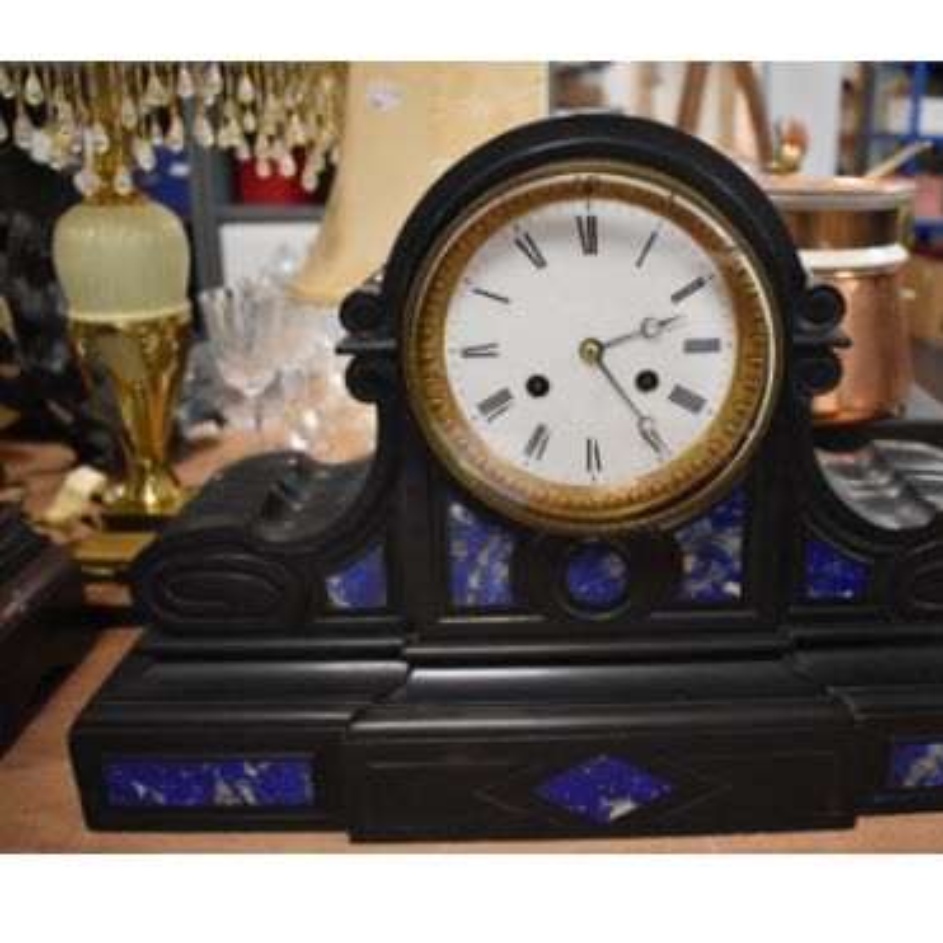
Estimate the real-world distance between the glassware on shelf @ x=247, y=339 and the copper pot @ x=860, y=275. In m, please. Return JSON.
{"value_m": 0.487}
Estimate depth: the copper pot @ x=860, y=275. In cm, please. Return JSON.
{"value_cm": 120.2}
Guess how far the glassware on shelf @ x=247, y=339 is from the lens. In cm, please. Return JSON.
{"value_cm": 132.8}
